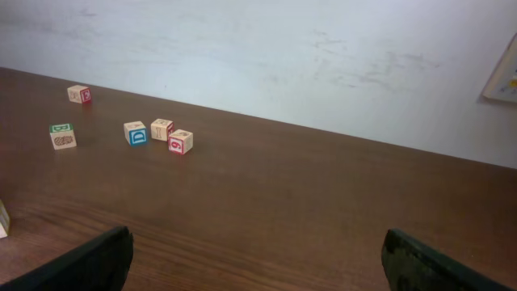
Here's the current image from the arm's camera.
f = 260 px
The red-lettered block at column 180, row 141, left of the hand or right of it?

Left

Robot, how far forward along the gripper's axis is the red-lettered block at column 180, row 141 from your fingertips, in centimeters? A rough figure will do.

34 cm

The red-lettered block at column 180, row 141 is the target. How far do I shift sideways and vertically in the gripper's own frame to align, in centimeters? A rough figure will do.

13 cm left / 11 cm down

